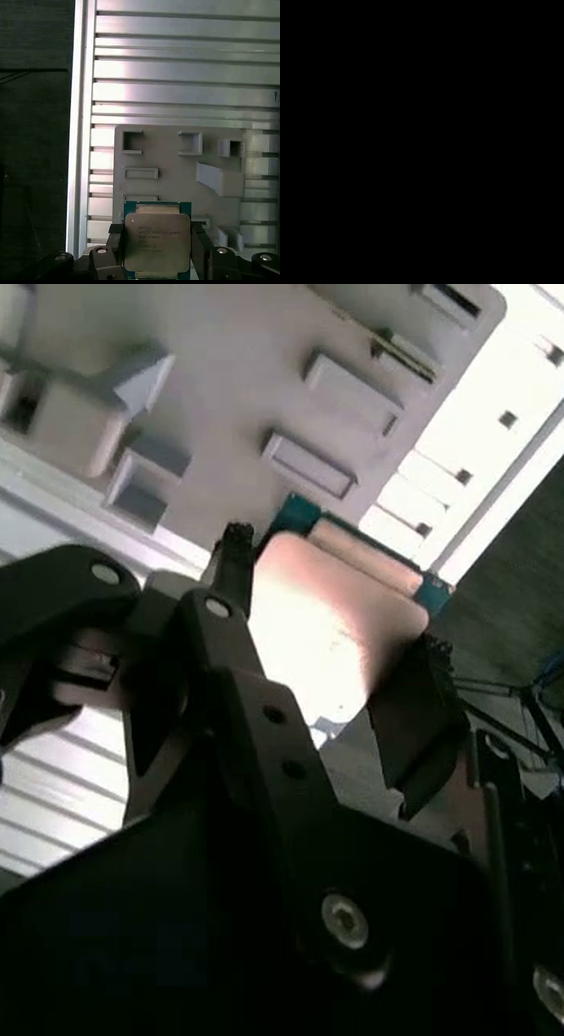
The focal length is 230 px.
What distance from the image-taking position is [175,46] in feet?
1.33

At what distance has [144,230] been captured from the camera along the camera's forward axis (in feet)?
0.49

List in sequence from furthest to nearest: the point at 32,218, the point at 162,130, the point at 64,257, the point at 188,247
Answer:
1. the point at 32,218
2. the point at 162,130
3. the point at 188,247
4. the point at 64,257

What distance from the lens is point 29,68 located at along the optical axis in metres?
1.16

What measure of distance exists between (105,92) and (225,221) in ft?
1.00

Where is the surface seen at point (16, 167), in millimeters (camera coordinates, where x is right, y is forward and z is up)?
(-668, 1252, -150)

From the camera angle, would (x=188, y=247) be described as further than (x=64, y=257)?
Yes

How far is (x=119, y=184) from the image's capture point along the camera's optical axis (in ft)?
1.29

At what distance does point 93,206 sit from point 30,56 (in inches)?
46.24

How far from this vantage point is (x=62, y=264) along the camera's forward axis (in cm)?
9.7

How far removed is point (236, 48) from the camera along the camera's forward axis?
0.40 meters

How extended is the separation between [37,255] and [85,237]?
1.05 m

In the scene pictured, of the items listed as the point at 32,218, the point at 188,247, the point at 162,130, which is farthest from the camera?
the point at 32,218

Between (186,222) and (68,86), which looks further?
(68,86)

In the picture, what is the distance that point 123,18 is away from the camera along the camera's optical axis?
40.8cm

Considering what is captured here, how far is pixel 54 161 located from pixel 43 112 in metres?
0.27

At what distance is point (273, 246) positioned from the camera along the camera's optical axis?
1.296 ft

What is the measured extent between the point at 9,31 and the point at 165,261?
1522mm

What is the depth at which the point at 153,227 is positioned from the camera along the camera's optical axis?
149 millimetres

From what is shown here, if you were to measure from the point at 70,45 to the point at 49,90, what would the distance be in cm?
27.5

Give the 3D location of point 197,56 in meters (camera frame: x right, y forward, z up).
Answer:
(0.101, 0.405, 0.147)

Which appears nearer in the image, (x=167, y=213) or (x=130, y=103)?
(x=167, y=213)

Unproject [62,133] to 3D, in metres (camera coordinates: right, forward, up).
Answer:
(-0.418, 1.257, 0.033)
